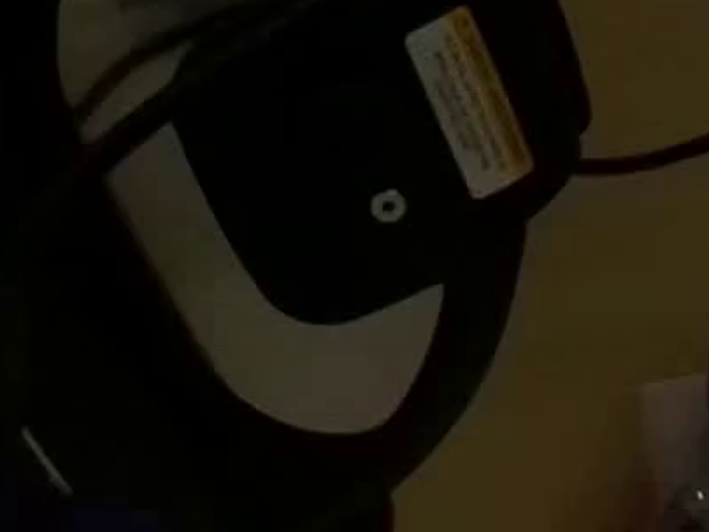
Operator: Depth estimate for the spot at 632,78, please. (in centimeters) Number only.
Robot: 63.1
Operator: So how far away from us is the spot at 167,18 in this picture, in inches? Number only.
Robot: 13.6
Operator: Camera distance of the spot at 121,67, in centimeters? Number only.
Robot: 34.9
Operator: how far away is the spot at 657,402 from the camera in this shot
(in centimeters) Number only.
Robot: 70.1
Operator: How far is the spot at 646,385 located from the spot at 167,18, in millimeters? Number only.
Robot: 427
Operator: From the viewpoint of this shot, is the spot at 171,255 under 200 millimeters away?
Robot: no
